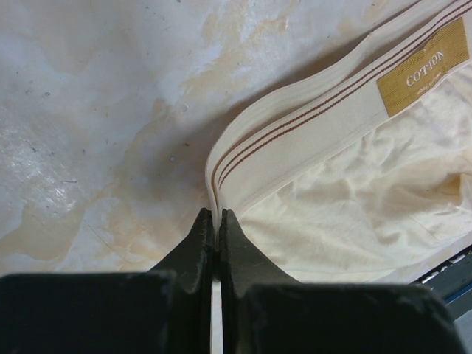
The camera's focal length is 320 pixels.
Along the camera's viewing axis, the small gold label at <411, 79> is 6.3 inches out.
